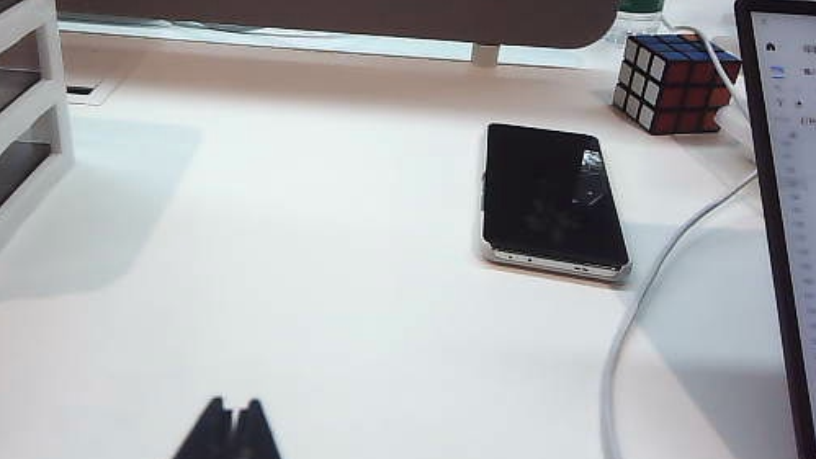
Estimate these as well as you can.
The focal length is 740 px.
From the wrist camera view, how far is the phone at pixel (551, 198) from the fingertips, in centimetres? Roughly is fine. 39 centimetres
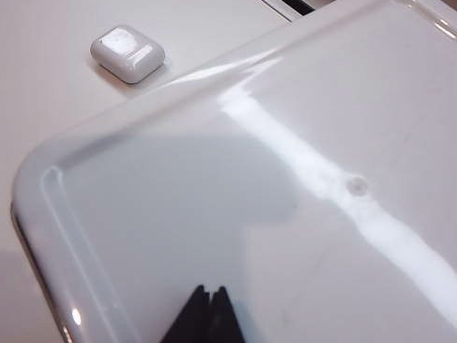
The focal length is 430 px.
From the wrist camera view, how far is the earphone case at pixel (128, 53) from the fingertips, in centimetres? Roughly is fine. 29 centimetres
